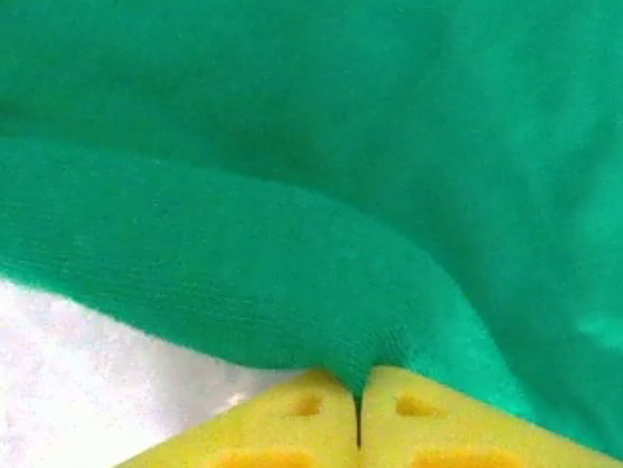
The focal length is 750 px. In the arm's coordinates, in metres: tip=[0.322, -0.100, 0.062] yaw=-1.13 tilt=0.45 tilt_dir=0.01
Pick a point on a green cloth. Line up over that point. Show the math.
Green cloth: pixel (384, 326)
Spot straight below the gripper: (344, 378)
Offset right in the image ≈ 0.006 m
Offset up in the image ≈ 0.006 m
Image right, in the arm's axes = (cos(yaw), sin(yaw)) = (cos(-1.13), sin(-1.13)) = (0.427, -0.904)
Image up, in the arm's axes = (-sin(yaw), cos(yaw)) = (0.904, 0.427)
Move = offset right * image right + offset up * image up = 0.006 * (0.427, -0.904) + 0.006 * (0.904, 0.427) = (0.008, -0.003) m
New position = tip + move = (0.322, -0.100) + (0.008, -0.003) = (0.330, -0.103) m
Distance to move = sqrt(0.008^2 + (-0.003)^2) = 0.009 m
Lined up before moving (within 0.02 m)? 0.009 < 0.02, so yes
